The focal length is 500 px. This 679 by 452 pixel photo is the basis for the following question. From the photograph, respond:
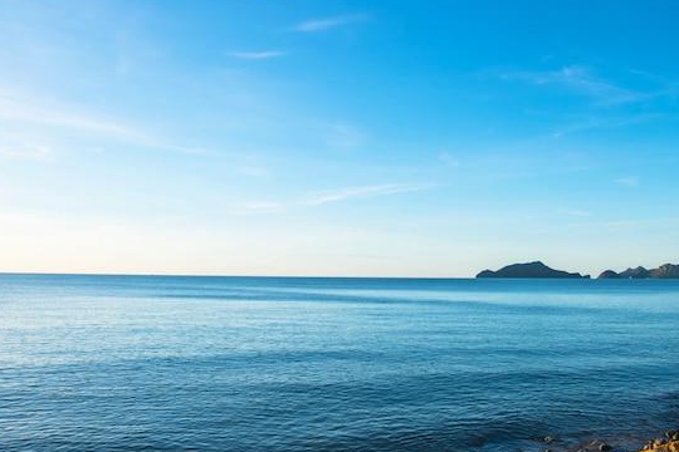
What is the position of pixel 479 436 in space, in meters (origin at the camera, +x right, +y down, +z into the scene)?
(9.19, 13.84, 32.77)

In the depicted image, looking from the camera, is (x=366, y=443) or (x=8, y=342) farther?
(x=8, y=342)

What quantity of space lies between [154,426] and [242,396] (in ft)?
28.5

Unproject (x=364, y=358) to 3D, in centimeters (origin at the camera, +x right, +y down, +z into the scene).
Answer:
(288, 1562, 5860)

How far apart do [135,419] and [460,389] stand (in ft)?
86.4

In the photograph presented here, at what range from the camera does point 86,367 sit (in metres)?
51.7

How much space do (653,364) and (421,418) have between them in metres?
36.3

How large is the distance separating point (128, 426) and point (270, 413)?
9603mm

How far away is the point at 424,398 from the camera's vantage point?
134 feet

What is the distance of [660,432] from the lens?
113 ft

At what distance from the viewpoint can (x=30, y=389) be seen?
42.2 meters

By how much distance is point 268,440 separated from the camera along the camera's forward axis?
3133 cm

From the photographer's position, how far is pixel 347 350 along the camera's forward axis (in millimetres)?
64090

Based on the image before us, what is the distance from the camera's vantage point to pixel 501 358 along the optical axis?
5898 cm

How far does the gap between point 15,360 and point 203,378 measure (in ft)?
76.2

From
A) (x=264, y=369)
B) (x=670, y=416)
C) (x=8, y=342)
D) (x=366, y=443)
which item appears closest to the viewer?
(x=366, y=443)

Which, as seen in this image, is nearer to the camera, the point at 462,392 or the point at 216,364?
the point at 462,392

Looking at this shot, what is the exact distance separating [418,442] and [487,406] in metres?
9.99

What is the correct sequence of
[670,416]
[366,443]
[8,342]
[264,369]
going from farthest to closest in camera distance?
[8,342], [264,369], [670,416], [366,443]

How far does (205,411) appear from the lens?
36974 mm

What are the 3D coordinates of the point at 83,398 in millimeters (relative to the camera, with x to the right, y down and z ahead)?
(-20404, 13831, 39792)

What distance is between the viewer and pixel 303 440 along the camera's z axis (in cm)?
3137
